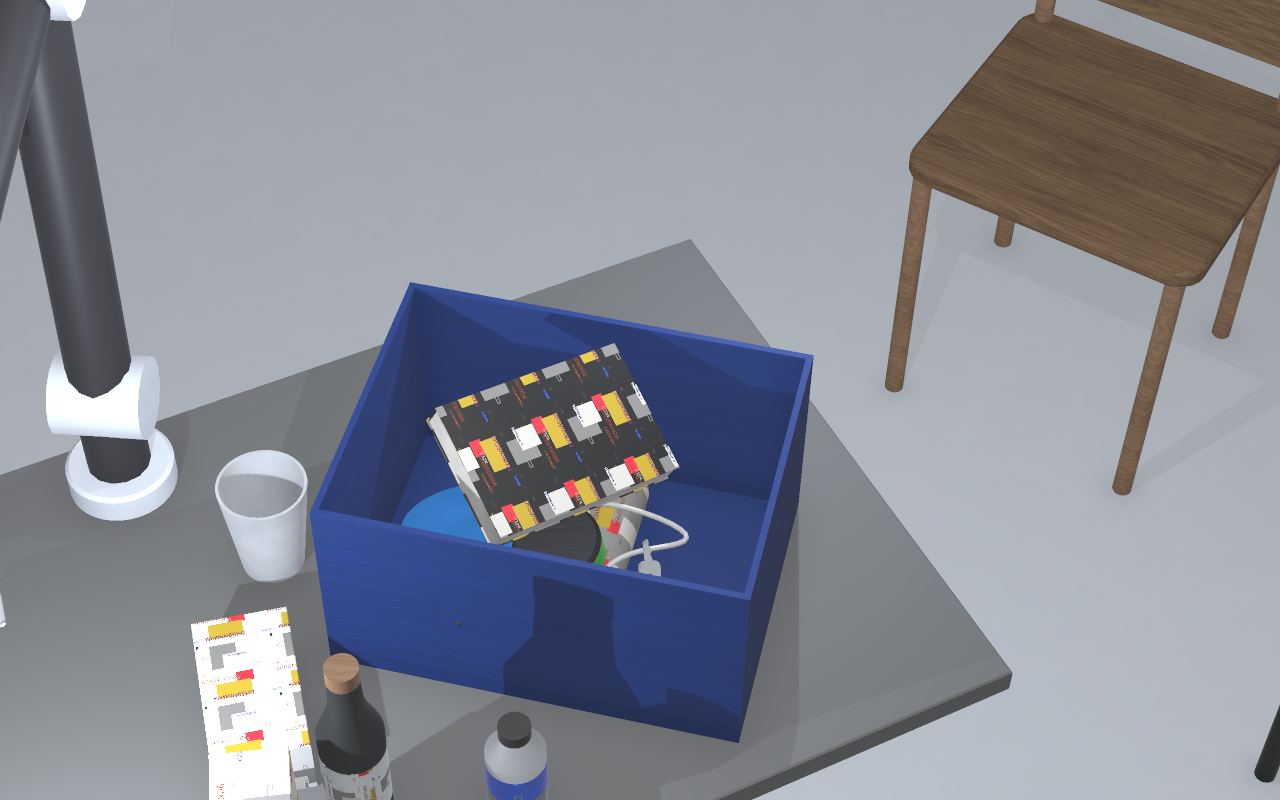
ok so the bottle at x=351, y=737 and the cup at x=261, y=497, which one is further away from the camera in this shot
=> the cup
Need to know if pixel x=1002, y=645 is further from the camera than pixel x=119, y=441.
=> yep
Can you tell if pixel x=64, y=425 is more than 1m away from the camera?
=> yep
